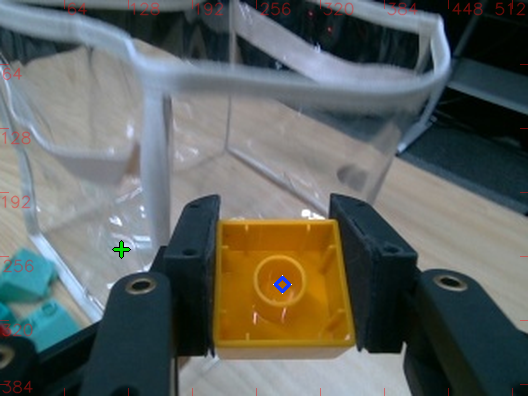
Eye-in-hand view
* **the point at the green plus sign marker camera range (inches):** 12.6
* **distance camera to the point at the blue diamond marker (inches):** 3.5
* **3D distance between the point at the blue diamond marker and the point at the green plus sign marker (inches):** 10.6
